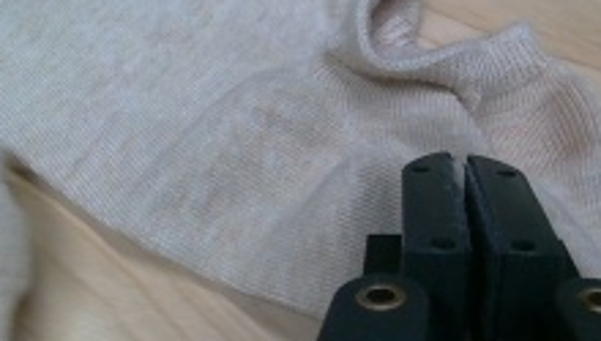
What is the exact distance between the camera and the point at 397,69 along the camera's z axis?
110 mm

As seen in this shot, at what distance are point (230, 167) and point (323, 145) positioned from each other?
16mm

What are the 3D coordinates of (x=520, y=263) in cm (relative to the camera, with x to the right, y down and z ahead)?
(2.7, 1.1, 6.9)

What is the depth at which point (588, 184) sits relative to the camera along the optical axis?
97 millimetres

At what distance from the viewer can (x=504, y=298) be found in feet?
0.229

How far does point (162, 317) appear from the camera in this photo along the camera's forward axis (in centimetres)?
11.0

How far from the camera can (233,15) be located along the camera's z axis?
0.426 feet

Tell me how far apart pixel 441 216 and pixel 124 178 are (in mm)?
57

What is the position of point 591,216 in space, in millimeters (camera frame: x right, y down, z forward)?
(50, 8, 95)

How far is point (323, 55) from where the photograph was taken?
12.0 centimetres

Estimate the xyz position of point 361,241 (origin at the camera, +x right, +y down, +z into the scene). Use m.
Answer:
(0.010, 0.011, 0.096)

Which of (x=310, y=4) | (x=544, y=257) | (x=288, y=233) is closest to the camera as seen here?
(x=544, y=257)

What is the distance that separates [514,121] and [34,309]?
0.307 feet

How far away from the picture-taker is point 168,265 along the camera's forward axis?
0.105 metres

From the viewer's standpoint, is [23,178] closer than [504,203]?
No

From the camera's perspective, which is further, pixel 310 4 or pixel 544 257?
pixel 310 4

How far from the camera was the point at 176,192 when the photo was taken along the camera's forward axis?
0.344ft

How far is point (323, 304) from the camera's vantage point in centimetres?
9.2

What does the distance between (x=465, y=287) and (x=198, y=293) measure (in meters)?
0.052

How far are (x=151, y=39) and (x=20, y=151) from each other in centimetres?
3.2

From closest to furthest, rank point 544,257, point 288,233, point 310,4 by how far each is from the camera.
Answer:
point 544,257 → point 288,233 → point 310,4

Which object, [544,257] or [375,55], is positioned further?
[375,55]
